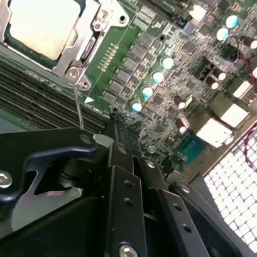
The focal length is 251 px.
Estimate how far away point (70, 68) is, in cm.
19.0
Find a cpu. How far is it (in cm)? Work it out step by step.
Position in the image: (42, 25)
Edge pixels: (9, 30), (72, 30)
Span in the image = 72 - 9 = 63 px
Real span ~ 4.5 cm
Distance = focal length * real span / span in the image = 251 * 4.5 / 63 = 17.9 cm
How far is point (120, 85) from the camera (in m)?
0.195
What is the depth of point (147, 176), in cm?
11.1
